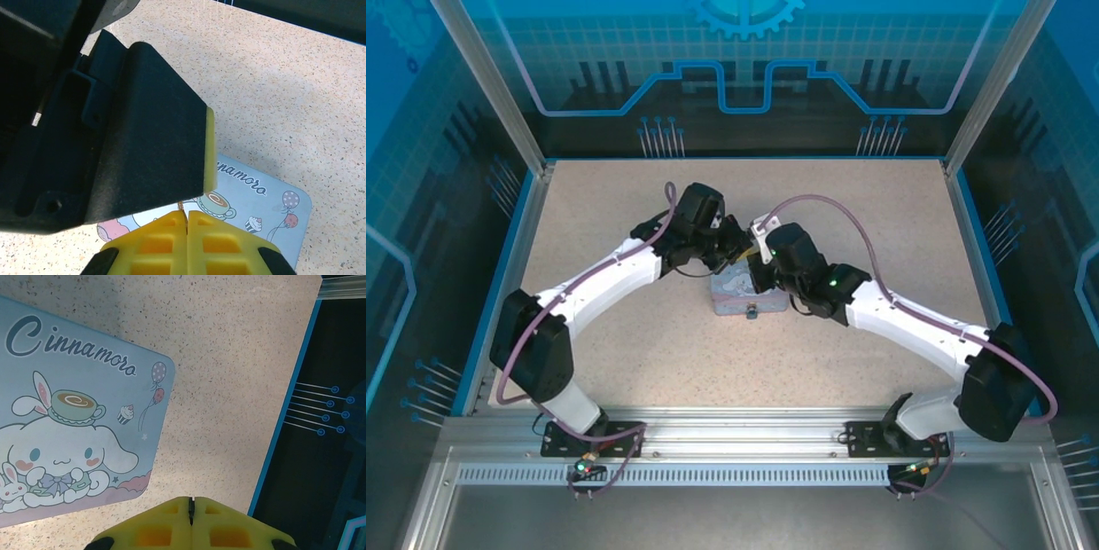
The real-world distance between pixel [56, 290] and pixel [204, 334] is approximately 0.19 m.
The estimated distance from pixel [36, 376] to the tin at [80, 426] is 0.04 m.
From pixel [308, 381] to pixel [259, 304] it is 0.32 m.
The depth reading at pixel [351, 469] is 0.56 m.
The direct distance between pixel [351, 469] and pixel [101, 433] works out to 0.60 m.
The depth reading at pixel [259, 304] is 0.43 m.
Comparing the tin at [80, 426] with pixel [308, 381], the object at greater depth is pixel [308, 381].
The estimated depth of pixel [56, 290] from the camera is 0.21 m.
